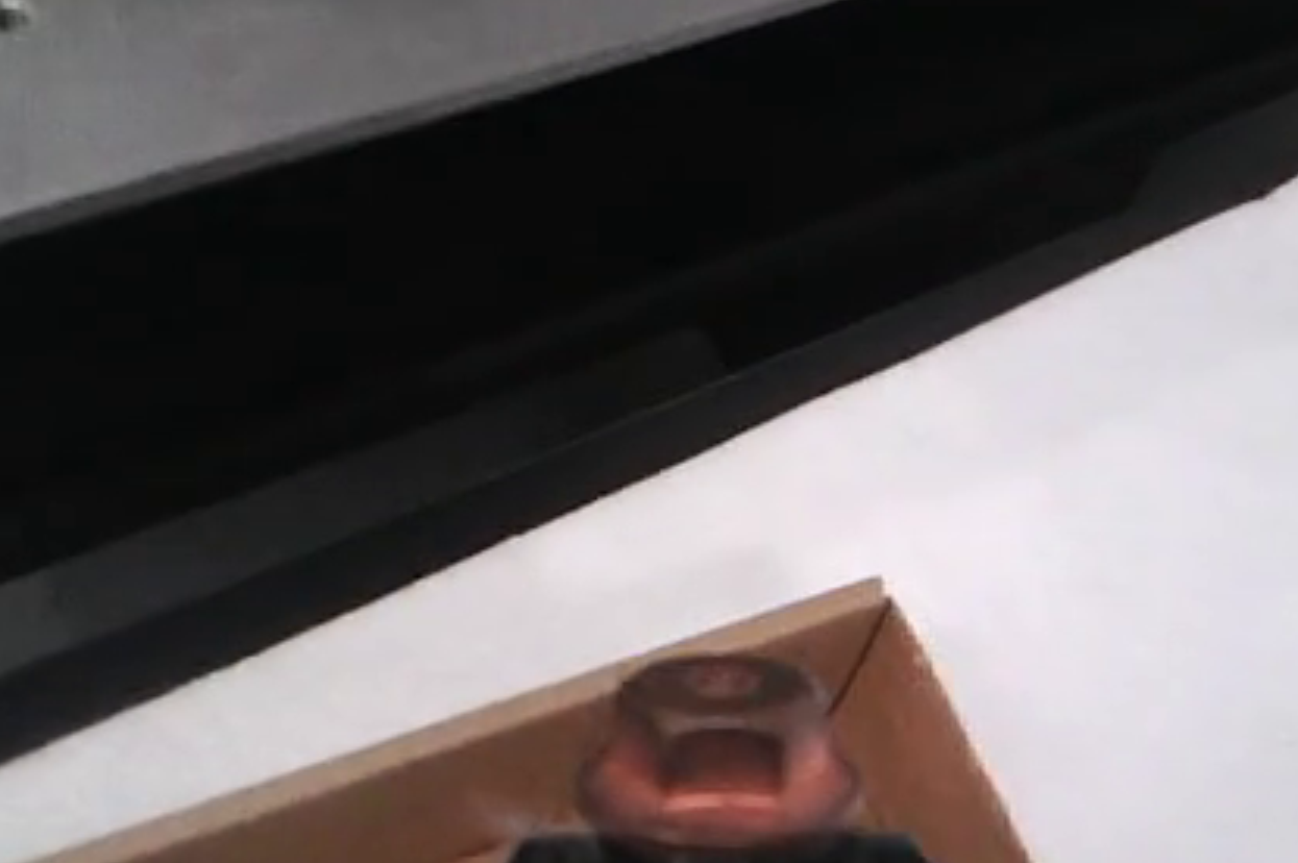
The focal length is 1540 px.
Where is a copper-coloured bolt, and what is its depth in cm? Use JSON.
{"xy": [720, 761], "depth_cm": 10.4}
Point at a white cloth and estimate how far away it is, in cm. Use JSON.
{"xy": [1283, 536], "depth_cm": 31.0}
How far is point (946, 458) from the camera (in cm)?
30.4
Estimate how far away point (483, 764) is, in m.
0.209
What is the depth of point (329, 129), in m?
0.240
